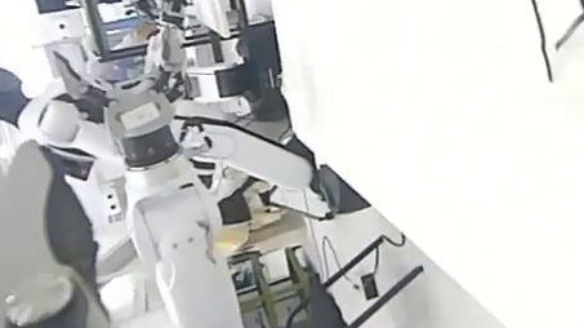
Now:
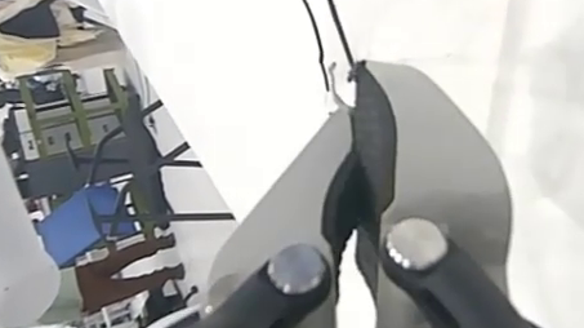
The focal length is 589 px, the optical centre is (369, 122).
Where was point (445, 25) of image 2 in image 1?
out of view
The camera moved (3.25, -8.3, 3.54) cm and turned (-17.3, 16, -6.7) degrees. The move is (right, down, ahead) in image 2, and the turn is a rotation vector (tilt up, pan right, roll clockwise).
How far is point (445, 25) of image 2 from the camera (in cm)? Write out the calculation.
Match in image 1: out of view, so can't triangulate
Depth by eye ≈ 17.0 cm
